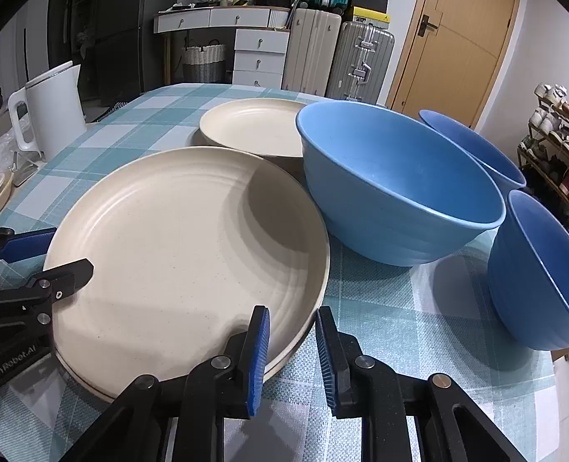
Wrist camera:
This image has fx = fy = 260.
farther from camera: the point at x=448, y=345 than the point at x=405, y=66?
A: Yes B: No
B: No
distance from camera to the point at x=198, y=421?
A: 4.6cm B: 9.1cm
A: 4.6cm
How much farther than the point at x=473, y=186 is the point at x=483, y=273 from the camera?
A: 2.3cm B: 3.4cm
B: 3.4cm
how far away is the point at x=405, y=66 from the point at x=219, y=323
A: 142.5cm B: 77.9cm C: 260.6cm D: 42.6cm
C: 260.6cm
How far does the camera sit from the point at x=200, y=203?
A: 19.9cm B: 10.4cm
A: 19.9cm
